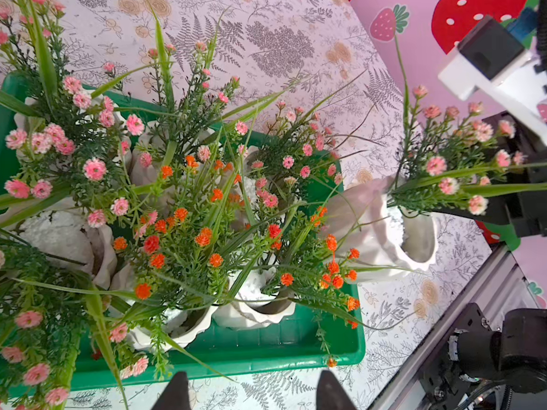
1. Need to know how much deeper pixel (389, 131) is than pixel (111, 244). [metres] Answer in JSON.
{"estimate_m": 0.363}
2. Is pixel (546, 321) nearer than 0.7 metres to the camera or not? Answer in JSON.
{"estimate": true}
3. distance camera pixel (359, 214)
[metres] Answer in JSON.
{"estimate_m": 0.275}
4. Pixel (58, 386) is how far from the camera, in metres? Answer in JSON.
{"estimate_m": 0.155}
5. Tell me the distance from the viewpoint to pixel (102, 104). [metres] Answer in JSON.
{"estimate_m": 0.200}
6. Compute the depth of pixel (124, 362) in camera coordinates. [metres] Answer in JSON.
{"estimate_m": 0.178}
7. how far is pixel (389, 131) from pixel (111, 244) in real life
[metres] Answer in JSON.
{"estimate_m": 0.527}
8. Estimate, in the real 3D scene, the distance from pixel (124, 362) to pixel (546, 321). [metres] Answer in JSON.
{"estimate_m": 0.489}
